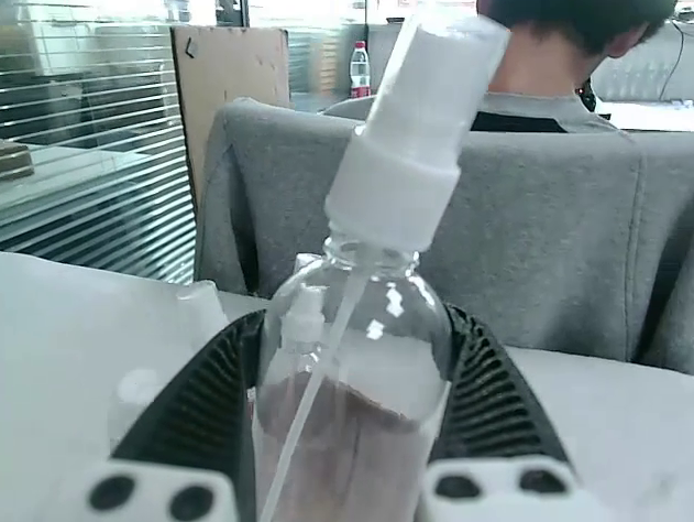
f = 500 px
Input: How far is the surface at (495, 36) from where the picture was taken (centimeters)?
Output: Roughly 9.2 centimeters from the viewpoint.
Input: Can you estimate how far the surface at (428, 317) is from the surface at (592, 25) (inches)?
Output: Close to 16.4 inches.
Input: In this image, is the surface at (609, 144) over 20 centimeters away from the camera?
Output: yes
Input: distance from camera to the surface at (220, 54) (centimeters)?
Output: That's 85.2 centimeters.
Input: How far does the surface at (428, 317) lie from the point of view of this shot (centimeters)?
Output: About 11.8 centimeters.
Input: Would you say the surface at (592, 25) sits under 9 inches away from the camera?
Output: no
